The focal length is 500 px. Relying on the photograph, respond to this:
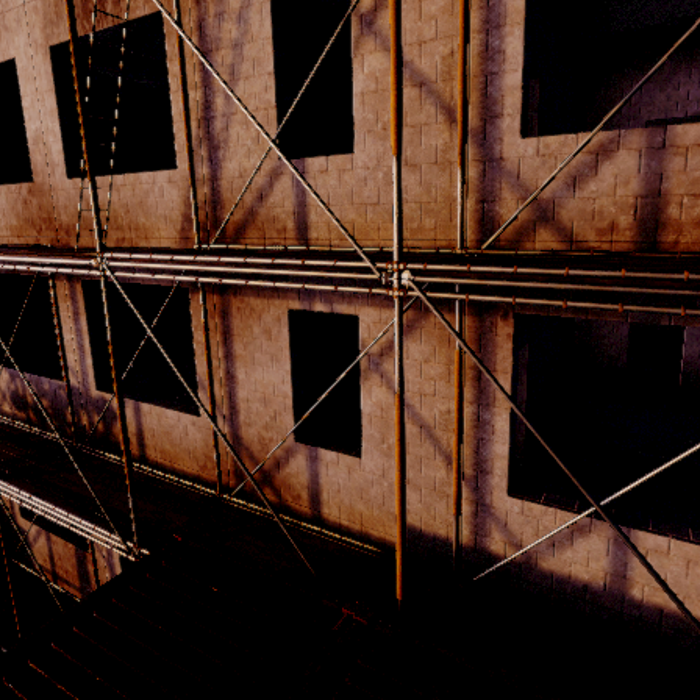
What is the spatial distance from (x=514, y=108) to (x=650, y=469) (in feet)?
21.7

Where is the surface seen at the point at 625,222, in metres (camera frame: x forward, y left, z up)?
(4.57, -2.62, 1.22)

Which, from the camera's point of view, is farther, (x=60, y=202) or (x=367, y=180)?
(x=60, y=202)

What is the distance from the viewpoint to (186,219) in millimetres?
7628

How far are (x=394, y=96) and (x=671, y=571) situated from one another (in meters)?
5.35

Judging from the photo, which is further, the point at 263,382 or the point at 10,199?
the point at 10,199

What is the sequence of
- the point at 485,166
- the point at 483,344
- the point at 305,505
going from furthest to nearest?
the point at 305,505 > the point at 483,344 > the point at 485,166

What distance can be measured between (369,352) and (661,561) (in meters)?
3.86

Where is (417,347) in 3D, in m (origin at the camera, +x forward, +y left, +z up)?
(6.08, -0.84, 0.05)

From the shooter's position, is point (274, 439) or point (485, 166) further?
point (274, 439)

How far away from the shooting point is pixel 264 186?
670cm

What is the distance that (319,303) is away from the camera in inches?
264

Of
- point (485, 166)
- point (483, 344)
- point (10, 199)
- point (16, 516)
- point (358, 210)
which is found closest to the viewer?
point (485, 166)

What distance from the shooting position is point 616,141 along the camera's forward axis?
14.6 feet

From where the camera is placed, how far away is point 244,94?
21.3 feet

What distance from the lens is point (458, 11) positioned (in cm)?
485

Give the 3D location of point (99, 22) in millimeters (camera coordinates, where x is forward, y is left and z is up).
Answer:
(7596, 3920, 5138)

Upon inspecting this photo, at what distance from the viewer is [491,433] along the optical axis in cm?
586

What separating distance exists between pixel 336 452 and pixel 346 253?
2946mm

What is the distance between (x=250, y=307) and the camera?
737 centimetres

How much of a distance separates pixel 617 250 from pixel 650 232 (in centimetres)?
32

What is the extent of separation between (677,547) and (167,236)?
7.80 meters

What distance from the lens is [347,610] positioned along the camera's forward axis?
483 centimetres
